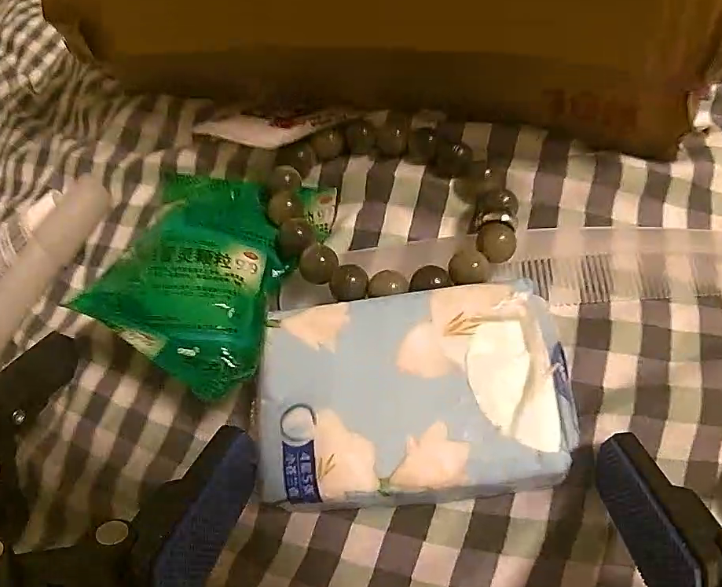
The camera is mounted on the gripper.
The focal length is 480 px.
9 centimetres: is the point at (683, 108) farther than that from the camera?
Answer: Yep.
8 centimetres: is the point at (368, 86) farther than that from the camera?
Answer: Yep.
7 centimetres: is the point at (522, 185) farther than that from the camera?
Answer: Yep.
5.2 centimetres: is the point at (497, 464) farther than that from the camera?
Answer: Yep.
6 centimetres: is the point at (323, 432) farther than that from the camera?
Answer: Yep.
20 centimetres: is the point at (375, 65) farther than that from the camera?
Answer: Nope.
